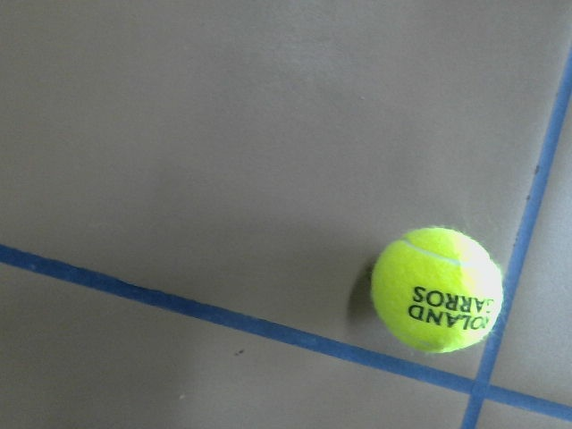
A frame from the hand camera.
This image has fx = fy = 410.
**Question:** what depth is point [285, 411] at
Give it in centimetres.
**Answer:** About 26.3 centimeters

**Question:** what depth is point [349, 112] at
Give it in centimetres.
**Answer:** About 27.8 centimeters

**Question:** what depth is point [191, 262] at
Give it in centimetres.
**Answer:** About 26.1 centimeters

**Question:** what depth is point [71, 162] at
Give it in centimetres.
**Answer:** About 25.6 centimeters

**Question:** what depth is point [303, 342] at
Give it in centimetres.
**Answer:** About 26.6 centimeters

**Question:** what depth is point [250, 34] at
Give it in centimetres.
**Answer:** About 27.3 centimeters

